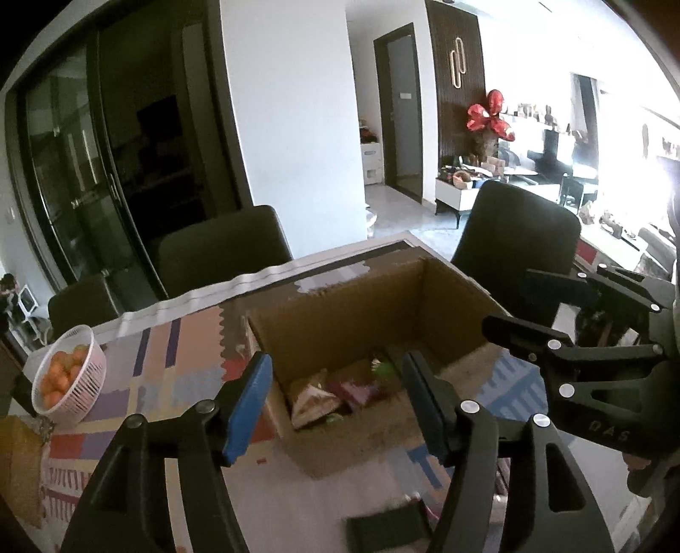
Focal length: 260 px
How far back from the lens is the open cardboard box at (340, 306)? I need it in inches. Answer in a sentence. Looking through the camera, the open cardboard box at (340, 306) is about 11.7 in away.
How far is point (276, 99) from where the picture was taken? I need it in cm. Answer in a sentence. Point (276, 99) is at a depth of 96.0 cm.
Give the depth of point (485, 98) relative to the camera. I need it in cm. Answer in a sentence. From the lens, point (485, 98) is about 181.7 cm away.
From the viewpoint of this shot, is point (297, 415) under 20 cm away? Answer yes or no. No
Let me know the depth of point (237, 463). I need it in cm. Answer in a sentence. Point (237, 463) has a depth from the camera of 26.1 cm.
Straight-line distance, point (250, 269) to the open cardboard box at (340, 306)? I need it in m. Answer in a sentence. In the real scene, point (250, 269) and the open cardboard box at (340, 306) are separated by 0.474 m, point to point.
